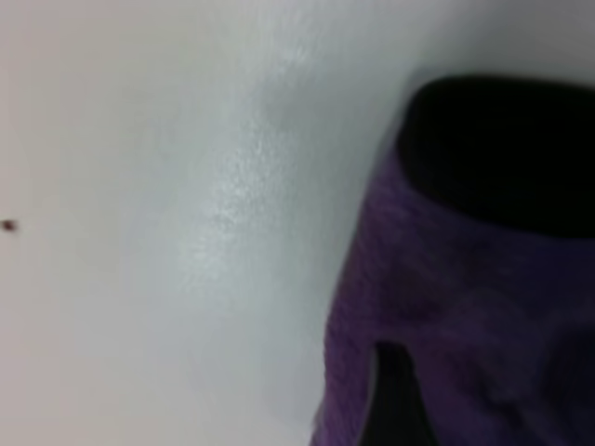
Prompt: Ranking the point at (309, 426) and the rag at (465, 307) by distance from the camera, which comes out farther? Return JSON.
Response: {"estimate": "point at (309, 426)"}

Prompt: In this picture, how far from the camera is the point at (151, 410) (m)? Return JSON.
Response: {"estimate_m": 0.192}

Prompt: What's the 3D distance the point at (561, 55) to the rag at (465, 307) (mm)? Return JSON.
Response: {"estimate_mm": 65}

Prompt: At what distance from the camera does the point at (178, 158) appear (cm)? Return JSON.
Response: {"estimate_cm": 13.8}

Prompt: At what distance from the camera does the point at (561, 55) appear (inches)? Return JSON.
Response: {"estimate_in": 4.7}

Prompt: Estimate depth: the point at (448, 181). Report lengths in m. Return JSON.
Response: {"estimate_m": 0.136}

